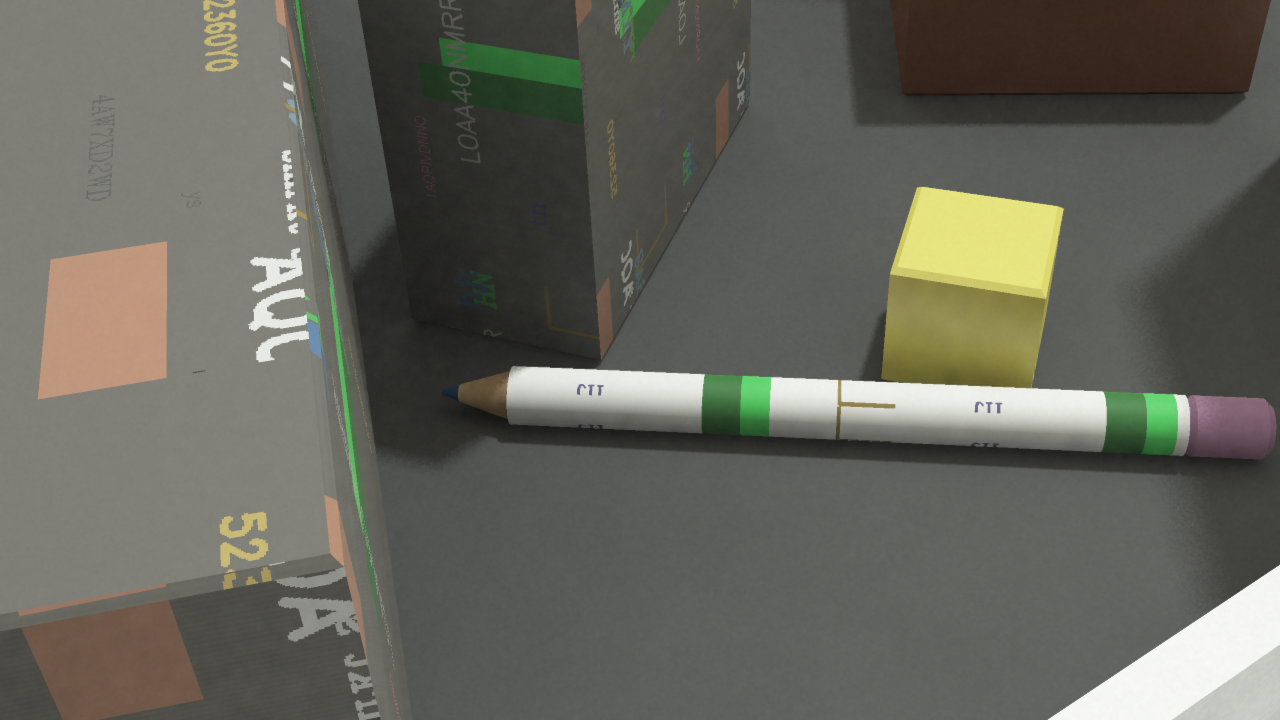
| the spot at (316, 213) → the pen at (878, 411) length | 8 centimeters |
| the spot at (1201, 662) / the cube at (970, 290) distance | 7 centimeters |
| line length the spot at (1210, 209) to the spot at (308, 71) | 14 centimeters |
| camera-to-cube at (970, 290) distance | 22 centimeters |
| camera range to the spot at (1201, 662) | 16 centimeters |
